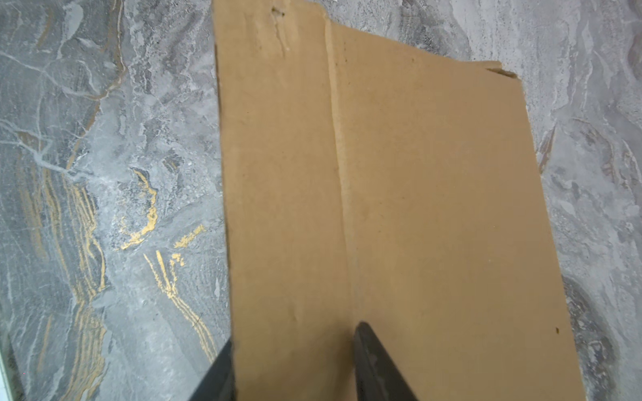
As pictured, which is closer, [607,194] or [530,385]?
[530,385]

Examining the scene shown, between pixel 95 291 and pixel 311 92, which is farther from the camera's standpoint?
pixel 95 291

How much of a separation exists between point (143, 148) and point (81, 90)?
0.193ft

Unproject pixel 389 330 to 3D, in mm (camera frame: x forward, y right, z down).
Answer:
(108, 25, 46)

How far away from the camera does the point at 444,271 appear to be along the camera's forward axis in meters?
0.129

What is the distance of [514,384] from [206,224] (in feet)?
0.634

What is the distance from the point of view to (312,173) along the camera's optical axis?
0.094m

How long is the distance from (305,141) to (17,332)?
218 millimetres

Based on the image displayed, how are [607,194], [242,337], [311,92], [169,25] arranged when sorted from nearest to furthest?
[242,337], [311,92], [169,25], [607,194]

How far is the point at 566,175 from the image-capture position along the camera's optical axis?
10.19 inches

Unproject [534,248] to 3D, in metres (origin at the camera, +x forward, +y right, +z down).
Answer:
(0.170, 0.123, 0.025)

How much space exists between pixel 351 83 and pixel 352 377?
3.98 inches

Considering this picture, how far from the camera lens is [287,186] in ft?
0.287

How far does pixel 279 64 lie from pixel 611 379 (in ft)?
1.127

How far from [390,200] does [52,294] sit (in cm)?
21.5

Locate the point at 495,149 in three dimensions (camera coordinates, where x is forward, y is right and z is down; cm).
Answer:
(16.3, 9.9, -2.8)

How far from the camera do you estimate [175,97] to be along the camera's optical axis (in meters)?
0.191

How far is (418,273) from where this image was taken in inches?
4.71

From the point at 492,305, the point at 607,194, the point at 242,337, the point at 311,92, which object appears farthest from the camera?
the point at 607,194

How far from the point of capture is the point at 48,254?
16.6 cm

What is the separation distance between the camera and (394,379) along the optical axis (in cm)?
7.2

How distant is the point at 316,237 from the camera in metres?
0.092
